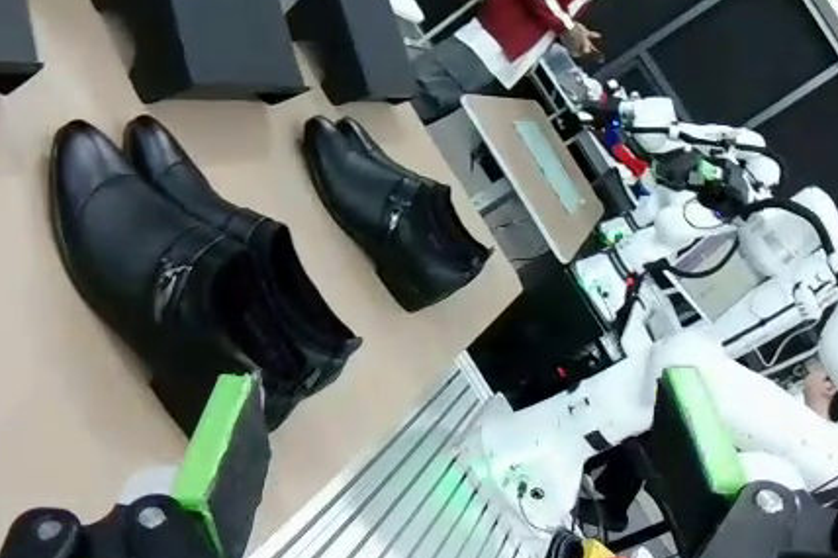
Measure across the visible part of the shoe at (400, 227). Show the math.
Physical size: about 26.9 cm
Endpoints: (316, 117), (452, 295)
Apparent size = sqrt((452 - 316)^2 + (295 - 117)^2) = 224 px
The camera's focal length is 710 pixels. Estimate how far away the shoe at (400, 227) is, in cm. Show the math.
Depth = focal length * physical size / apparent size = 710 * 26.9 / 224 = 85.3 cm
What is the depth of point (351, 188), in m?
0.821
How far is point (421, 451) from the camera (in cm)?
93.6
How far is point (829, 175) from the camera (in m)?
4.164
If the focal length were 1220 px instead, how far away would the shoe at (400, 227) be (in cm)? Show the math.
Depth = focal length * physical size / apparent size = 1220 * 26.9 / 224 = 146.5 cm
